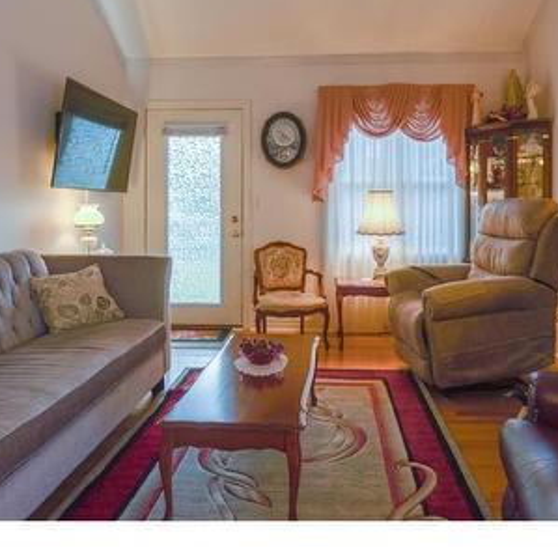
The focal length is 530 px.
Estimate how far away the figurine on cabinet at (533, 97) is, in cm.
413.7
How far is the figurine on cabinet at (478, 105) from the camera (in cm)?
445.3
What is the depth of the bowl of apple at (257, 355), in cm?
222.9
